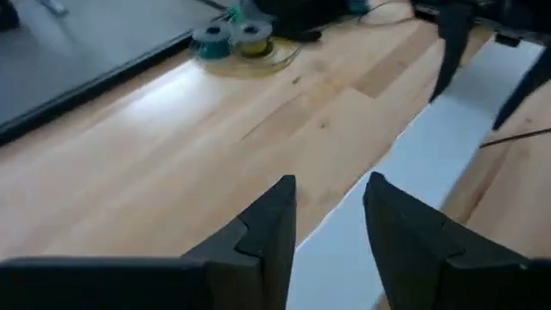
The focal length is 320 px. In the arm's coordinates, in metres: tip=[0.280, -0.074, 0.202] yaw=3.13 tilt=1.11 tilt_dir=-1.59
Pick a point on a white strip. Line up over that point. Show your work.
White strip: pixel (337, 283)
Going straight down, the gripper lands at: (315, 279)
Offset right in the image ≈ 0.012 m
Offset up in the image ≈ -0.002 m
Image right, in the arm's axes = (cos(yaw), sin(yaw)) = (cos(3.13), sin(3.13)) = (-1.000, 0.012)
Image up, in the arm's axes = (-sin(yaw), cos(yaw)) = (-0.012, -1.000)
Move = offset right × image right + offset up × image up = 0.012 × (-1.000, 0.012) + (-0.002) × (-0.012, -1.000) = (-0.012, 0.002) m
New position = tip + move = (0.280, -0.074) + (-0.012, 0.002) = (0.268, -0.072) m
Length of the move = √((-0.012)² + 0.002²) = 0.012 m
Lined up already (within 0.02 m)? 0.012 < 0.02, so yes
